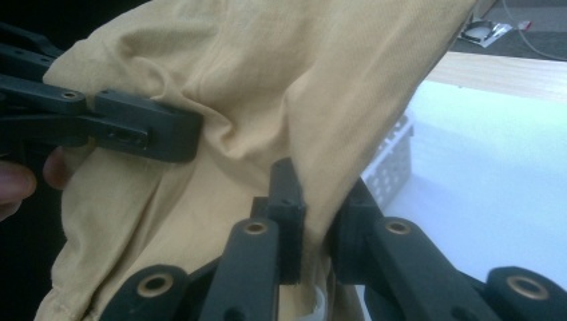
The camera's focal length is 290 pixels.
- Which is nearer in depth, the spot at column 205, row 193 or the spot at column 347, row 135?
- The spot at column 347, row 135
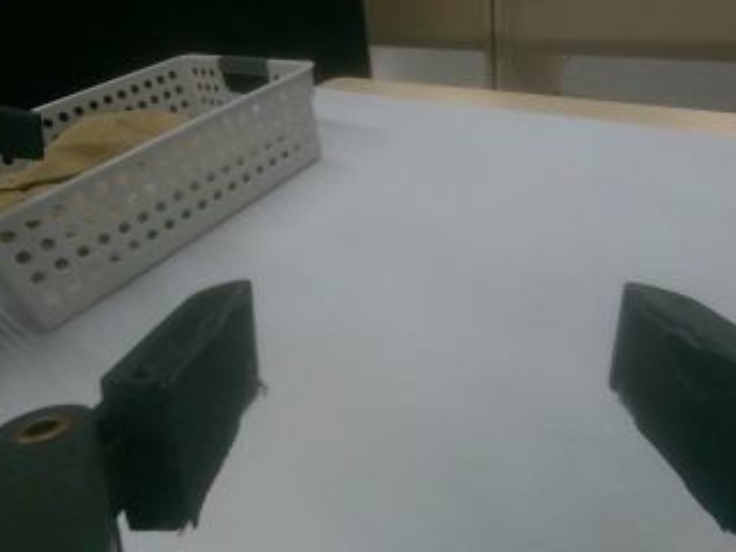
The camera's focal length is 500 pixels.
- Which is nearer in depth, the spot at column 102, row 205 or the spot at column 157, row 491?
- The spot at column 157, row 491
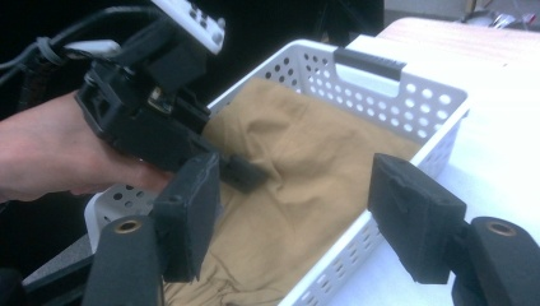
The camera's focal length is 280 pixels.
- Which is nearer in depth, the spot at column 185, row 194 or the spot at column 275, row 236?
- The spot at column 185, row 194
